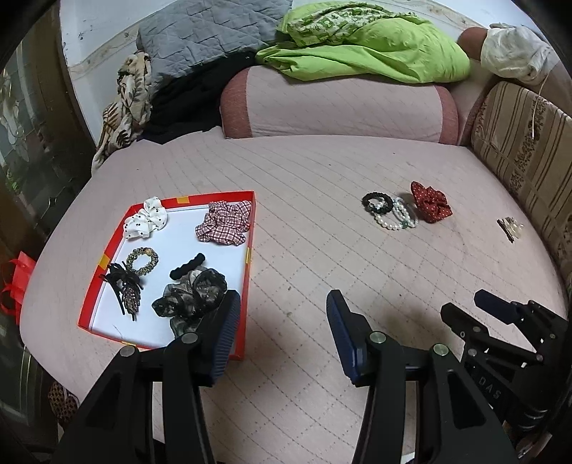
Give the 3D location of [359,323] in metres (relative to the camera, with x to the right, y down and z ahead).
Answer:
(0.033, 0.037, 0.088)

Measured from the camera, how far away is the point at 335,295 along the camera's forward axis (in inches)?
4.40

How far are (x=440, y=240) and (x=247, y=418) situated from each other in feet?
1.235

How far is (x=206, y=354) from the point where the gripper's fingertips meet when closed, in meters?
0.067

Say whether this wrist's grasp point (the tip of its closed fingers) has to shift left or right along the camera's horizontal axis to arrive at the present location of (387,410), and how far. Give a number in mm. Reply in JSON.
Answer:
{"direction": "right", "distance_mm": 29}

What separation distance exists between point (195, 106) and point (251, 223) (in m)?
0.551

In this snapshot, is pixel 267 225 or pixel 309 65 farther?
pixel 309 65

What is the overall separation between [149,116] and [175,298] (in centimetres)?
78.4

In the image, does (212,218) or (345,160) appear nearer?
(212,218)

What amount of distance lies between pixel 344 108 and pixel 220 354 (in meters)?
0.654

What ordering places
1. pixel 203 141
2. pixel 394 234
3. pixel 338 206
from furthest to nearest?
pixel 203 141
pixel 338 206
pixel 394 234

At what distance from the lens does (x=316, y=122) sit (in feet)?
1.876

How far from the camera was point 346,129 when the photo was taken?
0.577m

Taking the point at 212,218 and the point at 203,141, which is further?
the point at 203,141

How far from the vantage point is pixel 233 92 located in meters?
0.544

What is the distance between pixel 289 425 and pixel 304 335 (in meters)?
0.106

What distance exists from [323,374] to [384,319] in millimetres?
99

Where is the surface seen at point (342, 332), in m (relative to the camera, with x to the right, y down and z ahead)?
(0.025, 0.041, 0.088)

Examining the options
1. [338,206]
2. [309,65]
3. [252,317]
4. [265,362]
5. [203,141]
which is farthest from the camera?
[203,141]

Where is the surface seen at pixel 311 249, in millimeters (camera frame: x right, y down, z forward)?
(39, 16, 312)

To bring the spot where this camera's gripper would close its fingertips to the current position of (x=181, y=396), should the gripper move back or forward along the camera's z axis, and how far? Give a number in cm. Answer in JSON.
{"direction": "back", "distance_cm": 8.3}

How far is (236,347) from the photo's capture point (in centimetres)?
21.1

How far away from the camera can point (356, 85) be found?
49.8 cm

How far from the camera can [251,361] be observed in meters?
0.210

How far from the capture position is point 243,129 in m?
0.597

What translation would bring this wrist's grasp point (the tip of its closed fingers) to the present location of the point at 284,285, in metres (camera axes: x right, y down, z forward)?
(0.000, 0.024, 0.145)

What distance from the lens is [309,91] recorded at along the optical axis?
519mm
